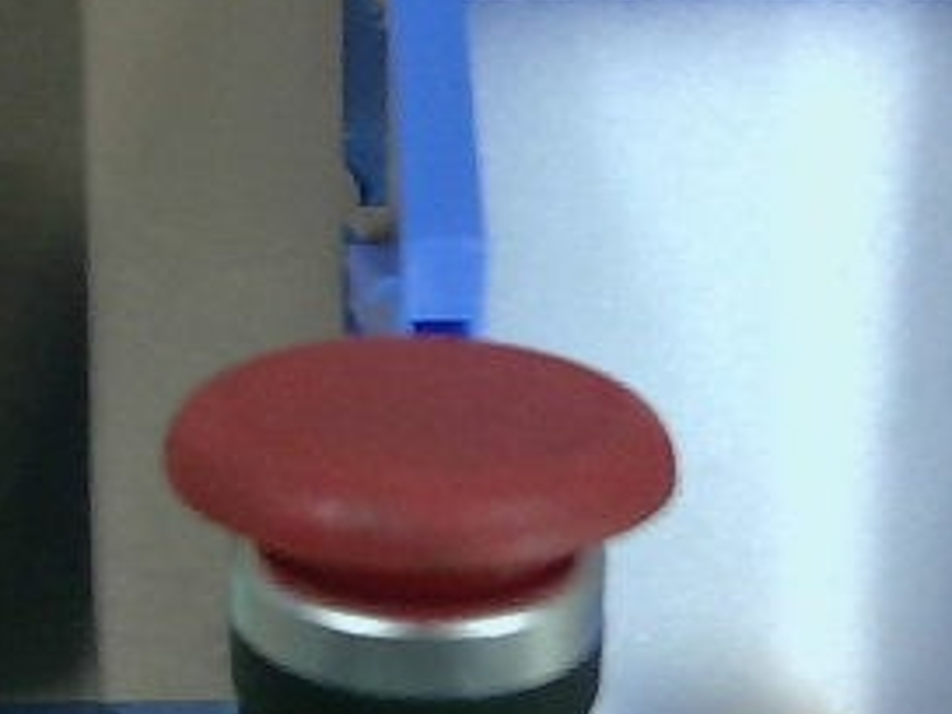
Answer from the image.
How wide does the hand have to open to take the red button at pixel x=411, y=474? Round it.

about 4 cm

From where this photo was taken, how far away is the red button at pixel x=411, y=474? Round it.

about 13 cm

